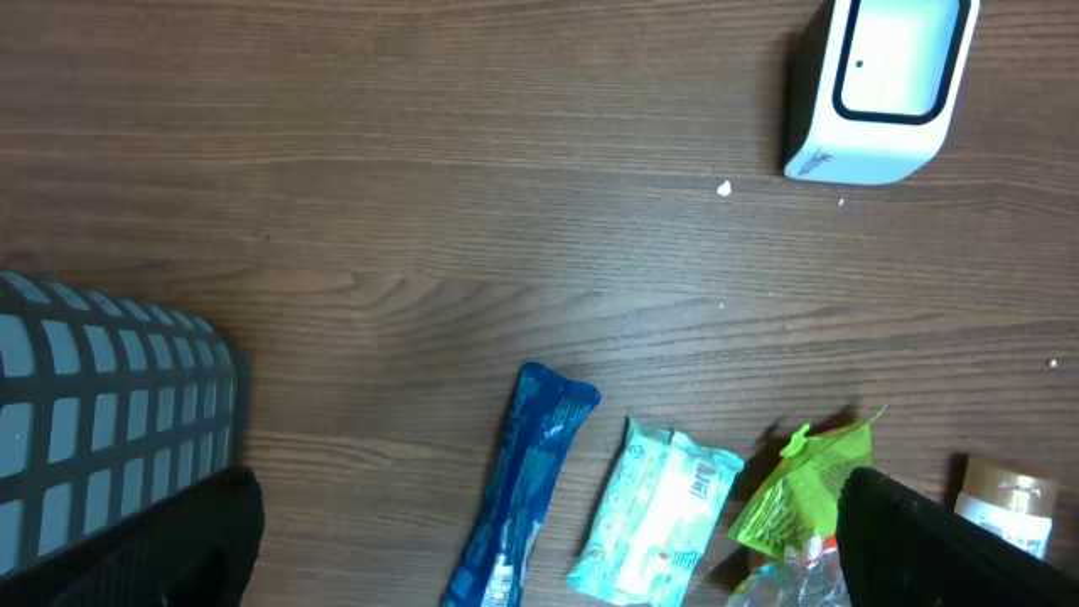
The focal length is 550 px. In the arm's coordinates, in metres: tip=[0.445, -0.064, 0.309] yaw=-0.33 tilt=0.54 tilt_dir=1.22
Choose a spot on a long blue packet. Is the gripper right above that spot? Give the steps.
Long blue packet: pixel (557, 402)
Going straight down, the gripper lands at: (534, 389)
Error right in the image ≈ 0.015 m
Error up in the image ≈ -0.007 m
Image right, in the arm's axes = (cos(yaw), sin(yaw)) = (cos(-0.33), sin(-0.33)) = (0.946, -0.324)
Image up, in the arm's axes = (-sin(yaw), cos(yaw)) = (0.324, 0.946)
Move = error right × image right + error up × image up = 0.015 × (0.946, -0.324) + (-0.007) × (0.324, 0.946) = (0.012, -0.011) m
Target = tip + move = (0.445, -0.064) + (0.012, -0.011) = (0.457, -0.075) m
Distance to move = √(0.012² + (-0.011)²) = 0.016 m
Lined up (within 0.02 m)? 0.016 < 0.02, so yes
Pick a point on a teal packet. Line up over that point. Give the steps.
Teal packet: pixel (671, 479)
Going straight down, the gripper lands at: (534, 389)
Error right in the image ≈ 0.094 m
Error up in the image ≈ -0.059 m
Image right, in the arm's axes = (cos(yaw), sin(yaw)) = (cos(-0.33), sin(-0.33)) = (0.946, -0.324)
Image up, in the arm's axes = (-sin(yaw), cos(yaw)) = (0.324, 0.946)
Move = error right × image right + error up × image up = 0.094 × (0.946, -0.324) + (-0.059) × (0.324, 0.946) = (0.070, -0.086) m
Target = tip + move = (0.445, -0.064) + (0.070, -0.086) = (0.515, -0.150) m
Distance to move = √(0.070² + (-0.086)²) = 0.111 m
Already lined up (within 0.02 m)? 0.111 ≥ 0.02, so no
